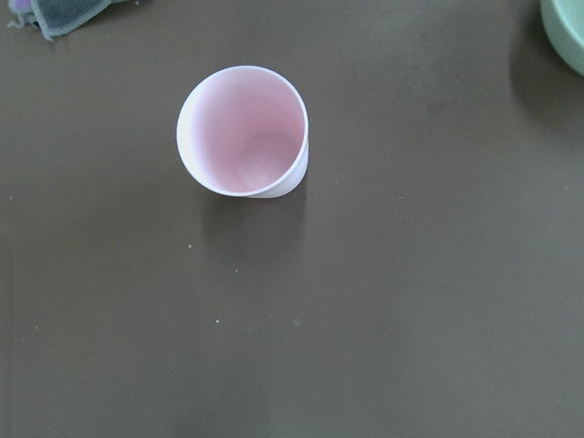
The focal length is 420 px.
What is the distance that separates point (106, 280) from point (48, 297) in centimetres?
5.3

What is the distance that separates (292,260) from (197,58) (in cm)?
17.8

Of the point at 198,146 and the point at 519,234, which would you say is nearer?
the point at 198,146

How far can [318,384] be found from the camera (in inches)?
11.88

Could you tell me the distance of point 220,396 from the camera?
31.2 centimetres

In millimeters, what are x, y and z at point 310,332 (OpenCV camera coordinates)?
(13, 83, 306)

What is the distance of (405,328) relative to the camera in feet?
0.969

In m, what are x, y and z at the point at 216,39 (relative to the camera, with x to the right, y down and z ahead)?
(-0.061, -0.142, 0.337)

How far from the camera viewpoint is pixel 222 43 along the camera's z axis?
13.21 inches

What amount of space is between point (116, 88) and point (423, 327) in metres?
0.303

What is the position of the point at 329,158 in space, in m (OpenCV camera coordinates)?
(0.027, -0.044, 0.314)

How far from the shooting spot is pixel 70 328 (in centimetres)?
33.6

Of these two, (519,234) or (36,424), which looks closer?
(519,234)

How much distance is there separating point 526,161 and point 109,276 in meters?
0.322

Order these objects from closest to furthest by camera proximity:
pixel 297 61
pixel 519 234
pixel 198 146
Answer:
pixel 198 146, pixel 519 234, pixel 297 61

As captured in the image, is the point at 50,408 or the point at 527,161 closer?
the point at 527,161

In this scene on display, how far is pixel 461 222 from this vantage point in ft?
0.968

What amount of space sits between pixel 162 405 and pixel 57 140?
0.232 metres

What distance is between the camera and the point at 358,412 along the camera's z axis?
0.296 m

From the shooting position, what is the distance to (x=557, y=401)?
27.6cm

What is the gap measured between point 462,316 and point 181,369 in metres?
0.208

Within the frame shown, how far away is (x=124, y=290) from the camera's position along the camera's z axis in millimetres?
332

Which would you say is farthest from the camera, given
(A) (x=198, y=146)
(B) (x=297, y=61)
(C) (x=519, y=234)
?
(B) (x=297, y=61)
